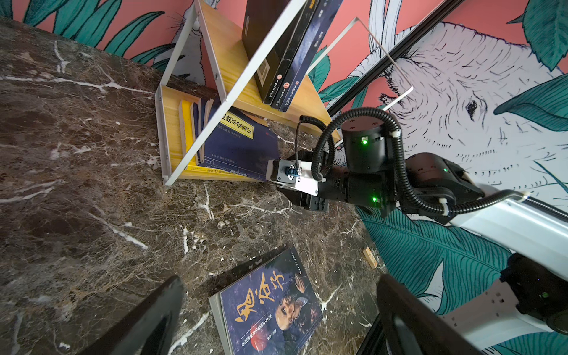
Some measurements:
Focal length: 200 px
### Say the depth of the surface at (177, 163). Reply in plain English.
The camera depth at the surface at (177, 163) is 34.3 cm.

### Let me know how far beyond the surface at (60, 311) the surface at (421, 268) sits along the viewing direction. Reply in plain English.
Taking the surface at (60, 311) as the reference, the surface at (421, 268) is farther away by 52.0 cm.

### The surface at (373, 301): more than 100 cm from the lens or not?
No.

### the surface at (269, 343) or the surface at (440, 102) nearer to camera
Reply in plain English.
Between the surface at (269, 343) and the surface at (440, 102), the one closer to the camera is the surface at (269, 343).

### Between the surface at (440, 102) and the surface at (177, 163), what's the distance? Reply in plain English.
A string stretched from the surface at (440, 102) to the surface at (177, 163) would measure 84.9 cm.

### Give me the direct distance from the surface at (269, 343) to the surface at (421, 268). Reply in plain English.
A string stretched from the surface at (269, 343) to the surface at (421, 268) would measure 68.4 cm.

### Between the surface at (373, 301) and the surface at (195, 252), how far is it? Reply in plain English.
Between the surface at (195, 252) and the surface at (373, 301), the distance is 53.8 cm.

